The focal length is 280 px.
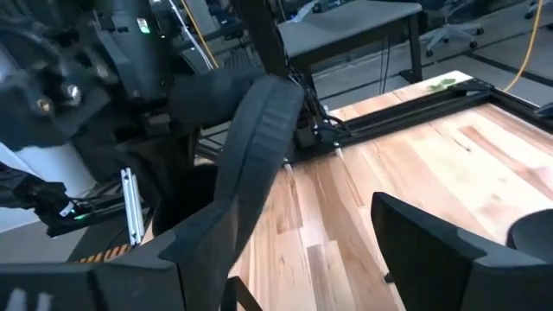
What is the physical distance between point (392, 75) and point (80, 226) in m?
2.890

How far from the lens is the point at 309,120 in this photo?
1.839ft

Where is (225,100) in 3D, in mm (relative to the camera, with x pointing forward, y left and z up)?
(176, 35, 35)

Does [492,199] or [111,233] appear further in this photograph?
[111,233]

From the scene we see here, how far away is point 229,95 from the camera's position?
176 millimetres

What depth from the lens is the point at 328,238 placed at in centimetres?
40.3

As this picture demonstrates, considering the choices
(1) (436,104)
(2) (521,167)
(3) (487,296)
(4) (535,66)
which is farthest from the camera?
(4) (535,66)

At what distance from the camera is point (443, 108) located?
0.560m

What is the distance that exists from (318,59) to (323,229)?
577mm

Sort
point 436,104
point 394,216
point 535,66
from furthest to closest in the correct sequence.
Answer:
point 535,66
point 436,104
point 394,216

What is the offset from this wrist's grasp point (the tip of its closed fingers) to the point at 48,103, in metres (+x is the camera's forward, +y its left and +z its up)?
(0.025, 0.124, 0.044)

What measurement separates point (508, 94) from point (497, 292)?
61.5cm

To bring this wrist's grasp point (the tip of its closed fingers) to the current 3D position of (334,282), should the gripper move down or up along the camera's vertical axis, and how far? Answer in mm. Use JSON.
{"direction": "down", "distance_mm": 138}

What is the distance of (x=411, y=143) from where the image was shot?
51.8cm

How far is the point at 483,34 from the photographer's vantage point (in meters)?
3.017

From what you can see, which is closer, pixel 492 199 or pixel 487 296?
pixel 487 296

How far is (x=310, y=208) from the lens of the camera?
464mm

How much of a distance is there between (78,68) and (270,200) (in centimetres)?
40.1

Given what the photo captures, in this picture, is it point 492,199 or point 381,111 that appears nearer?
point 492,199

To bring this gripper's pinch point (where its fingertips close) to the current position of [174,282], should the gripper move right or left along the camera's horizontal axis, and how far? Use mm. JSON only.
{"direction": "left", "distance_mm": 32}

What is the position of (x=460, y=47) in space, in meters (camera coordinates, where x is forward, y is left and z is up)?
(2.950, -1.900, 1.163)

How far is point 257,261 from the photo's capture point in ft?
1.340

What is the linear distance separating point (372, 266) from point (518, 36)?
3497mm

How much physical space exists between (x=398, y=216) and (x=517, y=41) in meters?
3.582

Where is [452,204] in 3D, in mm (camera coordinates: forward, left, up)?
(382, -235, -67)

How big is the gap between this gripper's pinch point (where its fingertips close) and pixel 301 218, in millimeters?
353

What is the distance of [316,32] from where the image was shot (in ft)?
3.105
